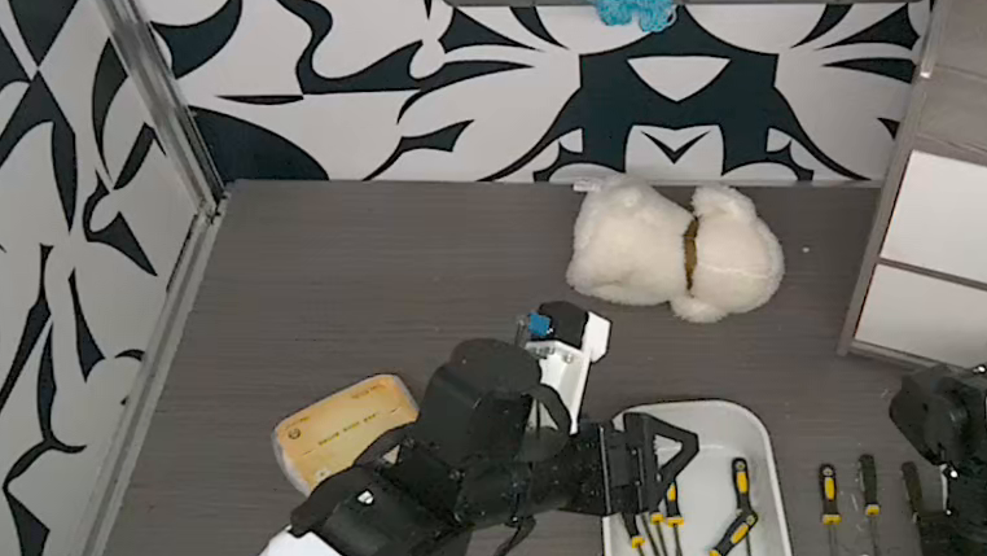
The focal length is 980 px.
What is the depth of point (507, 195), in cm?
125.2
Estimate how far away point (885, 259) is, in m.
0.937
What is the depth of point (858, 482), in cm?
96.2
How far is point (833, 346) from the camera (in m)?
1.060
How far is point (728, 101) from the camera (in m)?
1.170
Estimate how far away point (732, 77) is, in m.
1.150
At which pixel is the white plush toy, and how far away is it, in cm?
(711, 258), 105.0 cm
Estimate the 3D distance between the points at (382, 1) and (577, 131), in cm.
27.4
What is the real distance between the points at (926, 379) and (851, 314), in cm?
22.3
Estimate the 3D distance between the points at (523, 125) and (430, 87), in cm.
11.8
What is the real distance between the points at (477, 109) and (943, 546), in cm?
71.5
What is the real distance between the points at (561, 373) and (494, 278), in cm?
43.9
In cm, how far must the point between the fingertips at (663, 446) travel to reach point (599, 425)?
11.3
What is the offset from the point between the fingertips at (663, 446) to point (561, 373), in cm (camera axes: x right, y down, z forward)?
-7.4, -6.1, -6.3
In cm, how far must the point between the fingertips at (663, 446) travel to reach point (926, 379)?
22.7
